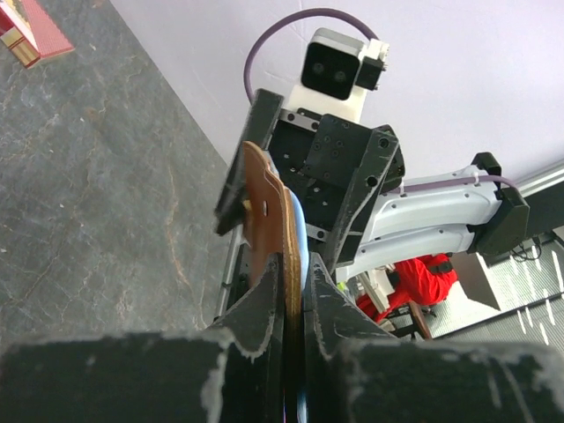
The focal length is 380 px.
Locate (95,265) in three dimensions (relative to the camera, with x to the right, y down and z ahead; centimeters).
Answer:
(-16.7, 4.9, 34.9)

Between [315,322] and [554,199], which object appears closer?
[315,322]

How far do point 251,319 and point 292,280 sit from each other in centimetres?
2.7

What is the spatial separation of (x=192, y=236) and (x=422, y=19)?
52.7 cm

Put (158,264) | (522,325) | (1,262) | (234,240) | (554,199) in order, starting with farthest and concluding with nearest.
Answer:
(522,325), (554,199), (234,240), (158,264), (1,262)

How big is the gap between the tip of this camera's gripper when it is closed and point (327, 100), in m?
0.195

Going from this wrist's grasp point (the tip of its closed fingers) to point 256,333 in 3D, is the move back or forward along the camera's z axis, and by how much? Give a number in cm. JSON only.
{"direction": "back", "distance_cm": 7.4}

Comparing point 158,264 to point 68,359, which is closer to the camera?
point 68,359

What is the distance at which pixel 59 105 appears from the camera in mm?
400

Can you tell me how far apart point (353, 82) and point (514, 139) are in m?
0.632

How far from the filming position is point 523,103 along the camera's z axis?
71.5cm

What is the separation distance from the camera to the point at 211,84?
2.318ft

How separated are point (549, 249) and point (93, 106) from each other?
5.122 m

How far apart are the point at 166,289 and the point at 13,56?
270 mm

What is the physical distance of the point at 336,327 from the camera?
0.077 metres

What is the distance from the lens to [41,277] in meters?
0.298

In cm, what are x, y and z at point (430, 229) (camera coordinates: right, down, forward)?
(19.8, 2.4, 49.9)

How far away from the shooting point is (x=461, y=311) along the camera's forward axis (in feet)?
12.591

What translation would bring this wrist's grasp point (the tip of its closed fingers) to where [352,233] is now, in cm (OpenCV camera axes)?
(4.6, -0.3, 12.7)

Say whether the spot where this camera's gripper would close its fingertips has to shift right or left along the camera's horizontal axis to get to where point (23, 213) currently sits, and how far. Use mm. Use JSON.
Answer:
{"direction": "left", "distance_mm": 209}

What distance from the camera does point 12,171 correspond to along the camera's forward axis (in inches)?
12.45

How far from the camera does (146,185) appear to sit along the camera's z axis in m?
0.476

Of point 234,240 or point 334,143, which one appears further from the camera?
point 234,240

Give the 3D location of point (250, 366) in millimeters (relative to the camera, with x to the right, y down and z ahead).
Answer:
(-3, 17, 43)

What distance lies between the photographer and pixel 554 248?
168.07 inches

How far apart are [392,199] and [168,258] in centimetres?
26.8

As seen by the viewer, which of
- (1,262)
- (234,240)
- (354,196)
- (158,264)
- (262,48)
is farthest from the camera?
(262,48)
